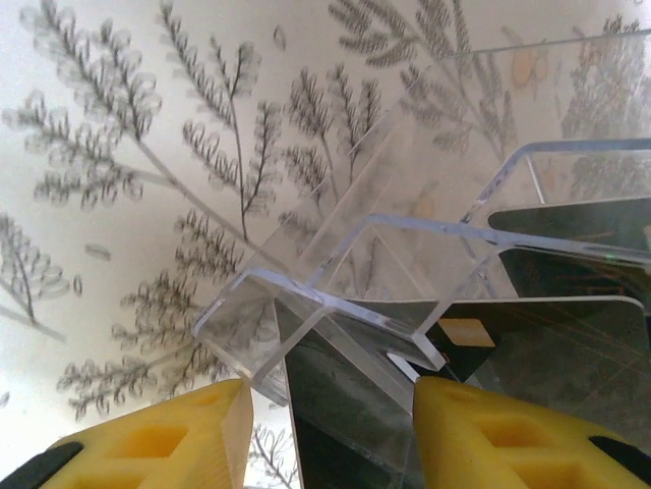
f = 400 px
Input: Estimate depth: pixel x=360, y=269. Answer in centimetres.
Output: About 11.3cm from the camera.
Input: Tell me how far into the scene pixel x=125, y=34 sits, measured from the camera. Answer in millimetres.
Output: Pixel x=125, y=34 sits about 73mm away.
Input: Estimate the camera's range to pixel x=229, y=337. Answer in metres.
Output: 0.102m, roughly.
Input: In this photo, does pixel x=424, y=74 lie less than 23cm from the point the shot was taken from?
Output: yes
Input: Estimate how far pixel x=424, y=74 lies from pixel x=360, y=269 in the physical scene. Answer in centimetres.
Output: Close to 5.8cm.
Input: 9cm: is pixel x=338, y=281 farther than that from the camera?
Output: yes
